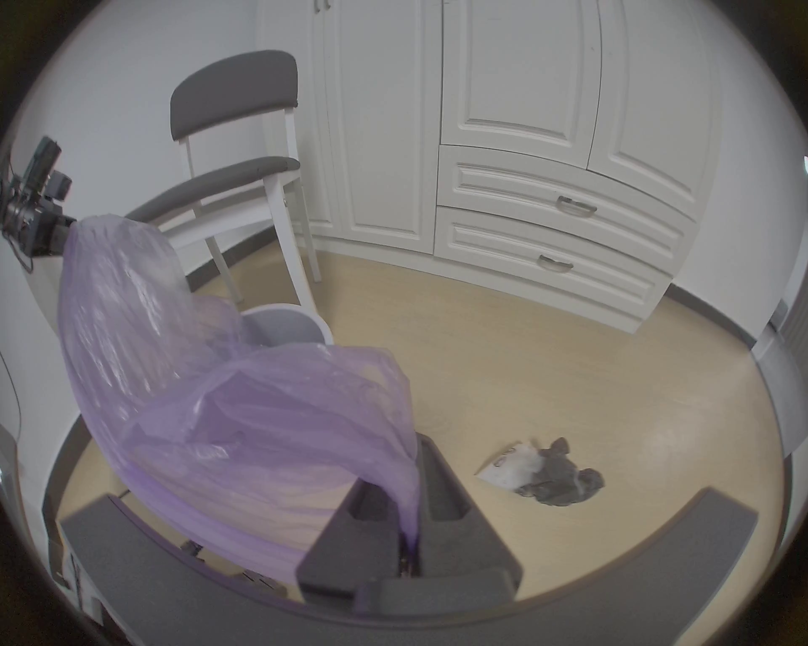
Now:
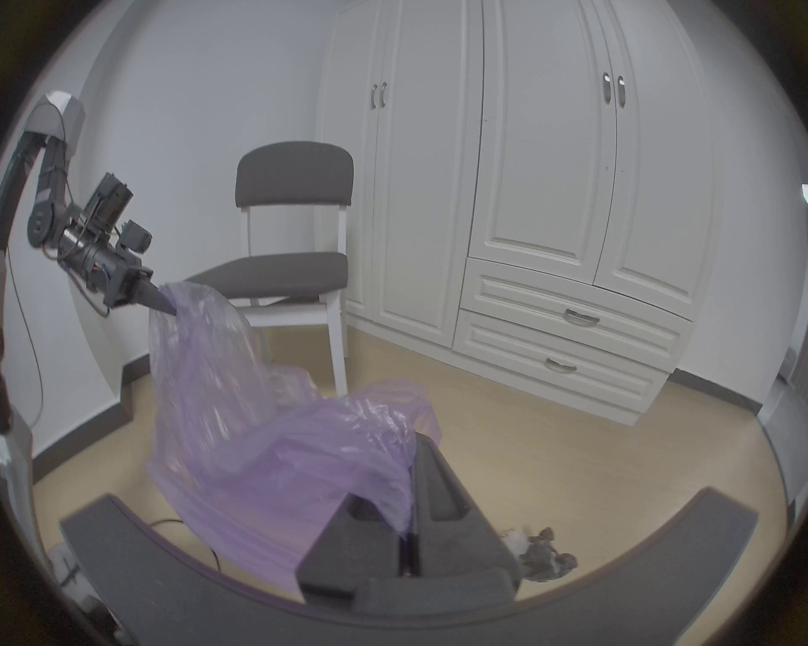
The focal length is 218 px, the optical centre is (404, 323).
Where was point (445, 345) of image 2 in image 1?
[426, 253]
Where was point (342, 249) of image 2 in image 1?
[294, 154]
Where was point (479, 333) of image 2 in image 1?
[462, 233]
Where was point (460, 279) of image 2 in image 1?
[434, 172]
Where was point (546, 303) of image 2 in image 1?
[535, 191]
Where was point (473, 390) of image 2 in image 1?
[461, 297]
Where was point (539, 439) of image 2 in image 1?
[538, 343]
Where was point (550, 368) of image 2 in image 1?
[544, 267]
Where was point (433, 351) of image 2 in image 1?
[414, 262]
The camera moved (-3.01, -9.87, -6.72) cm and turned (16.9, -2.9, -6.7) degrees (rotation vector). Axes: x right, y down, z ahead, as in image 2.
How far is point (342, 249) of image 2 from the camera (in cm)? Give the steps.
In image 1: (294, 154)
Lens distortion: too large to triangulate
Depth by eye ≈ 68.3 cm
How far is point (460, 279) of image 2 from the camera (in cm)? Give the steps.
In image 1: (434, 172)
Lens distortion: too large to triangulate
Depth by eye ≈ 73.2 cm
